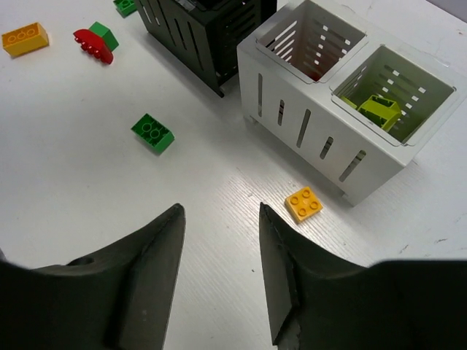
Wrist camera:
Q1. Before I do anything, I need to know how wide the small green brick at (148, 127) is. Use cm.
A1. 3 cm.

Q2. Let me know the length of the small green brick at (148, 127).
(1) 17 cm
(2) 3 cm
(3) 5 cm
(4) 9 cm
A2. (3)

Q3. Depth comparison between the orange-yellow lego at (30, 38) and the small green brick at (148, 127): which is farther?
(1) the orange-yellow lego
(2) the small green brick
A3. (1)

